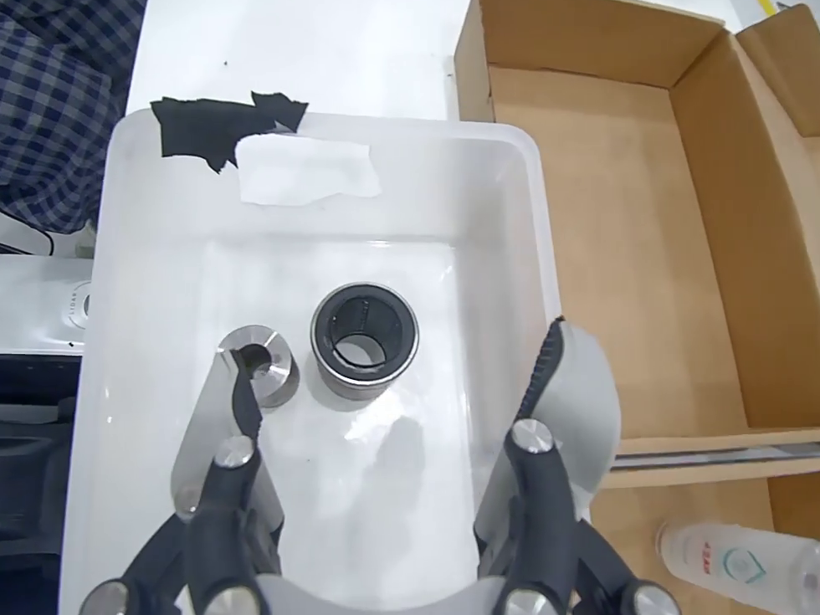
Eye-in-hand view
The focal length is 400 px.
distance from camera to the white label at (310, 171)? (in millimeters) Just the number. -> 211
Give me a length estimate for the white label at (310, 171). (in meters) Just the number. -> 0.071
